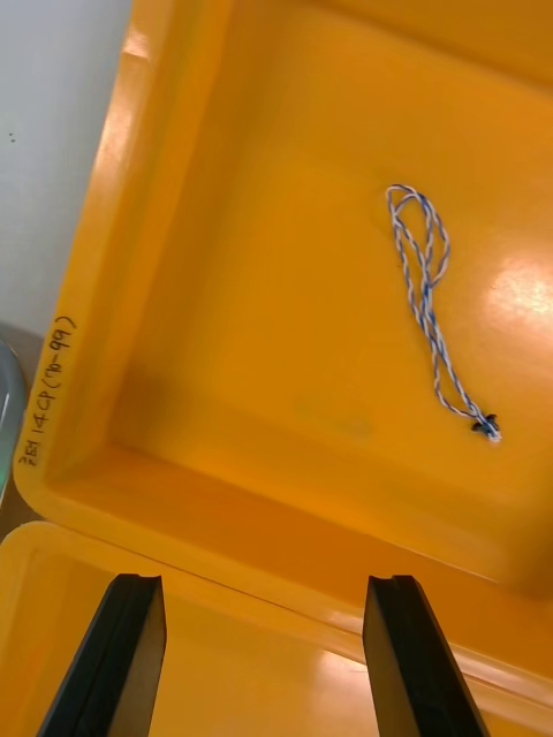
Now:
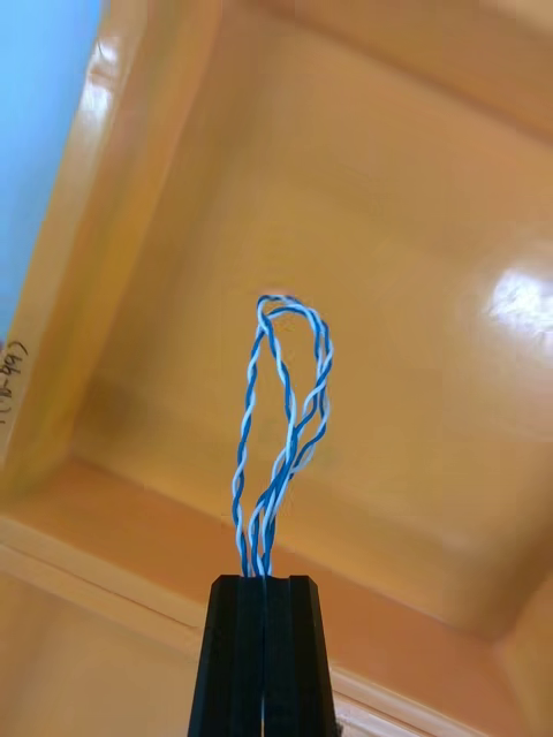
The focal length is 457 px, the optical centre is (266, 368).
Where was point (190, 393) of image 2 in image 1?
[222, 369]
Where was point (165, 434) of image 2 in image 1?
[200, 412]
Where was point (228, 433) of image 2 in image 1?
[261, 406]
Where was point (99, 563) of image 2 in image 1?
[151, 532]
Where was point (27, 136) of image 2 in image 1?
[55, 139]
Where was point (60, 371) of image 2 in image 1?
[101, 350]
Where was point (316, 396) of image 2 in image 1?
moved
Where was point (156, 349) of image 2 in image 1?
[187, 330]
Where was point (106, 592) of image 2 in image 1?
[159, 561]
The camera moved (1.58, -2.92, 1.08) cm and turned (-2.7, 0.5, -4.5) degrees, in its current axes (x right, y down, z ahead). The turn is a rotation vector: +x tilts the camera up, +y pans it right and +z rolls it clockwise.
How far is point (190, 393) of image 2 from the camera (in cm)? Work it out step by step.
Match in image 1: (222, 369)
Lens distortion: small
With the camera's turn undone = (222, 369) rotated by (2.7, -0.5, 4.5) degrees = (219, 344)
Disparity in y = 344 - 393 = -49 px
Pixels from centre = 344 - 368 = -24 px
Depth = (focal length · move down - pixels from centre · move ahead) / disparity = (457 · (-2.92) - (-24) · 1.08) / (-49) = (-1334.44 - (-25.92)) / (-49) = -1308.52 / (-49) = 26.7 cm
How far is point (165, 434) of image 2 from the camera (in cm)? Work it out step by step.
Match in image 1: (200, 412)
Lens distortion: small
With the camera's turn undone = (200, 412) rotated by (2.7, -0.5, 4.5) degrees = (194, 385)
Disparity in y = 385 - 434 = -49 px
Pixels from centre = 385 - 368 = 17 px
Depth = (focal length · move down - pixels from centre · move ahead) / disparity = (457 · (-2.92) - 17 · 1.08) / (-49) = (-1334.44 - 18.36) / (-49) = -1352.8 / (-49) = 27.6 cm
